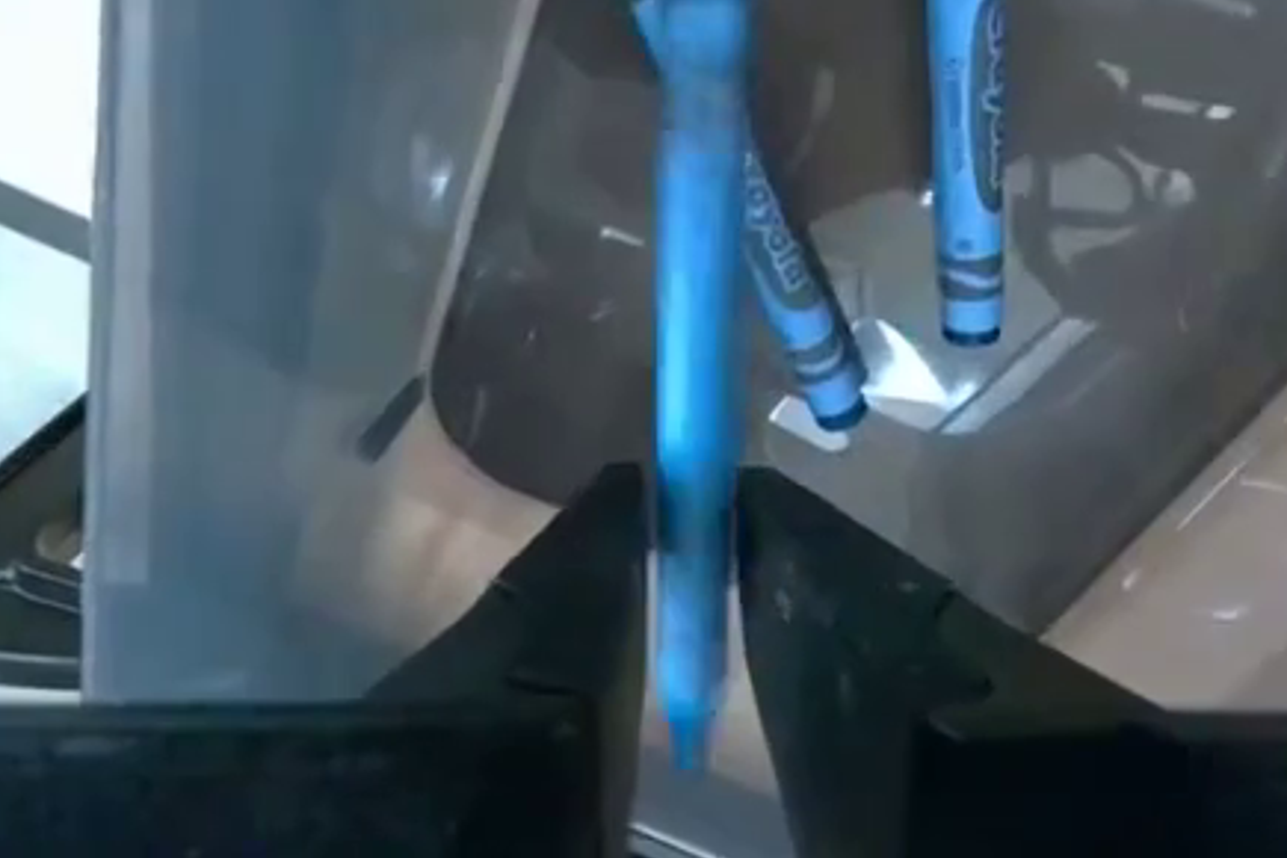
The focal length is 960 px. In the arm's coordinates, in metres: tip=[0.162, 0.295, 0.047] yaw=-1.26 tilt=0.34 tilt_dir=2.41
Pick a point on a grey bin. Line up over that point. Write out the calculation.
Grey bin: pixel (1190, 184)
Where the gripper would land: (694, 507)
Gap right in the image ≈ 0.054 m
Gap up in the image ≈ 0.026 m
Image right, in the arm's axes = (cos(yaw), sin(yaw)) = (cos(-1.26), sin(-1.26)) = (0.306, -0.952)
Image up, in the arm's axes = (-sin(yaw), cos(yaw)) = (0.952, 0.306)
Move = gap right · image right + gap up · image up = 0.054 · (0.306, -0.952) + 0.026 · (0.952, 0.306) = (0.041, -0.043) m
New position = tip + move = (0.162, 0.295) + (0.041, -0.043) = (0.203, 0.252) m
Distance to move = √(0.041² + (-0.043)²) = 0.059 m
Lined up to begin with (within 0.02 m)? 0.059 ≥ 0.02, so no
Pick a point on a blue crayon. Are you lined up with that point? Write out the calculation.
Blue crayon: pixel (693, 362)
Where the gripper would land: (694, 507)
Gap right in the image ≈ -0.001 m
Gap up in the image ≈ 0.020 m
Image right, in the arm's axes = (cos(yaw), sin(yaw)) = (cos(-1.26), sin(-1.26)) = (0.306, -0.952)
Image up, in the arm's axes = (-sin(yaw), cos(yaw)) = (0.952, 0.306)
Move = gap right · image right + gap up · image up = -0.001 · (0.306, -0.952) + 0.020 · (0.952, 0.306) = (0.019, 0.007) m
New position = tip + move = (0.162, 0.295) + (0.019, 0.007) = (0.181, 0.302) m
Distance to move = √(0.019² + 0.007²) = 0.02025 m
Lined up (within 0.02 m)? 0.02025 ≥ 0.02, so no
